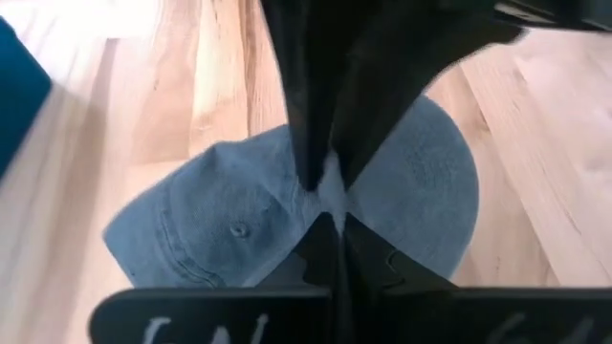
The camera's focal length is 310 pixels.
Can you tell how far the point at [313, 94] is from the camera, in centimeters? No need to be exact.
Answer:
10 centimeters
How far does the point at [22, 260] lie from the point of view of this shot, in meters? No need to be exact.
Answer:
0.20 meters
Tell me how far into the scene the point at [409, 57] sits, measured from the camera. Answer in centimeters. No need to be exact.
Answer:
9 centimeters
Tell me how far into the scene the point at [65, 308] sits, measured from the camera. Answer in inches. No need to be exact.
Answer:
7 inches
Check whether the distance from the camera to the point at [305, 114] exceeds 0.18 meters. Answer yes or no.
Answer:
no
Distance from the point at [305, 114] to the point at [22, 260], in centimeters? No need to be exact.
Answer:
23 centimeters
